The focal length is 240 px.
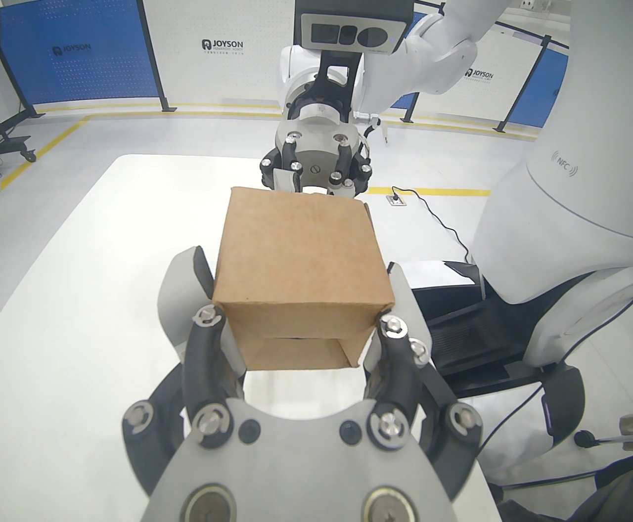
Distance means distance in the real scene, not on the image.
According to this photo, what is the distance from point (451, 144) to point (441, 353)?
290.0cm

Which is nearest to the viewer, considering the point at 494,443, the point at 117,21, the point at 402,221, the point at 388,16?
the point at 388,16

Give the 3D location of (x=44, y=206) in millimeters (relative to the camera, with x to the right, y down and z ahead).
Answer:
(-1619, -371, 1362)

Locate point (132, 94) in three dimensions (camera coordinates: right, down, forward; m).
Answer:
(-1.870, -1.882, 2.440)

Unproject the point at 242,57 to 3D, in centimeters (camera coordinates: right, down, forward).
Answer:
(-61.8, -214.7, 232.8)

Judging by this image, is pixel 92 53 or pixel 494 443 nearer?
pixel 494 443

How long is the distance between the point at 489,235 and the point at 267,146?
85.51 inches

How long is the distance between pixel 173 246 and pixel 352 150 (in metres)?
0.352

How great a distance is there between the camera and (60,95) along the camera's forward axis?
229.3cm

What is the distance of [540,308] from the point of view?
480 millimetres

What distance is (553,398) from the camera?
51.2 cm

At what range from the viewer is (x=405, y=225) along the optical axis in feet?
5.054

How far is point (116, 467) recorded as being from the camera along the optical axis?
20.7 centimetres

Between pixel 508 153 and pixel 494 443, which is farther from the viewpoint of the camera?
pixel 508 153

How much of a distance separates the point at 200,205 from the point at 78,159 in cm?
214.2

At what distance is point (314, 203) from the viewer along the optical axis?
13.2cm

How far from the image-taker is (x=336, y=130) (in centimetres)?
20.1

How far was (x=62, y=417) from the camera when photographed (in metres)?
0.226

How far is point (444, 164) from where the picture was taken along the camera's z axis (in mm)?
2249

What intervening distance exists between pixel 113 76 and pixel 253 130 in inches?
62.89

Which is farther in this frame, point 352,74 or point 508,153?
point 508,153

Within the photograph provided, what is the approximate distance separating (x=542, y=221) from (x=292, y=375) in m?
0.383

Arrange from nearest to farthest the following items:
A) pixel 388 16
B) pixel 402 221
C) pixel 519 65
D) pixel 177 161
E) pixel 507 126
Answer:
pixel 388 16, pixel 177 161, pixel 402 221, pixel 519 65, pixel 507 126
